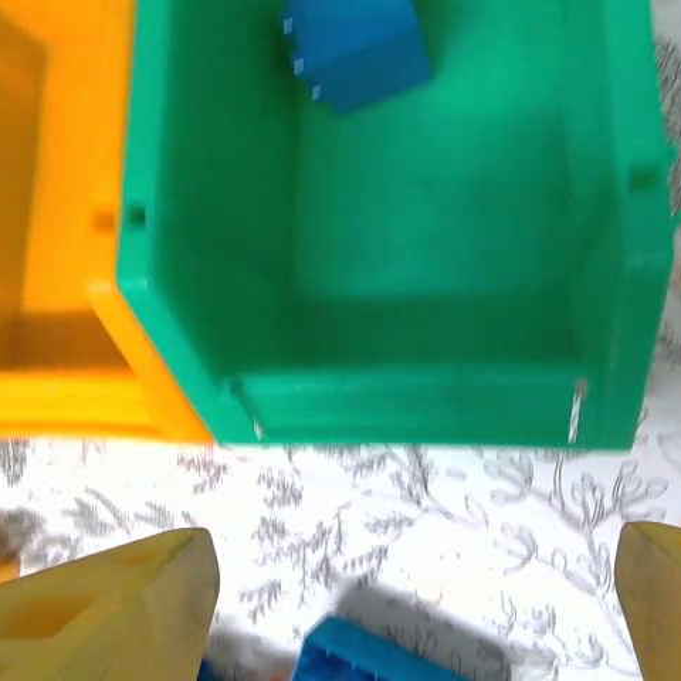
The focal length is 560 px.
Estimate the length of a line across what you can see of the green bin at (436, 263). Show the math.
Real size ≈ 12.0 cm
Edge pixels: (122, 224), (673, 224)
Apparent size = 673 - 122 = 551 px
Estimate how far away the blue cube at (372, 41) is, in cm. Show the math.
Real size ≈ 4.1 cm
Edge pixels: (293, 63), (419, 29)
Apparent size = √((419 - 293)² + (63 - 29)²) = 131 px
Distance = focal length × real size / apparent size = 560 × 4.1 / 131 = 17.5 cm
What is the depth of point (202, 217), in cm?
14.4
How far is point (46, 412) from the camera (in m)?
0.18
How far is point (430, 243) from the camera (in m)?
0.19
